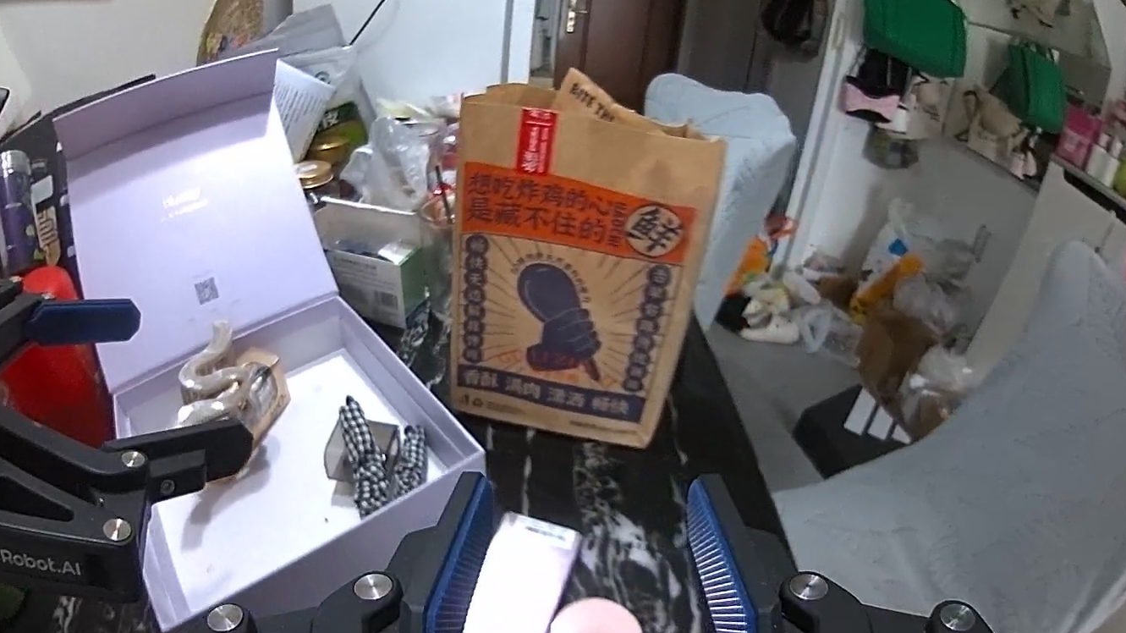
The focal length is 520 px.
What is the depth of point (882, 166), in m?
1.776
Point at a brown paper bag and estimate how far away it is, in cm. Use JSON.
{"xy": [584, 211], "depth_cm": 29.4}
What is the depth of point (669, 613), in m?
0.286
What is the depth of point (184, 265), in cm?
32.9
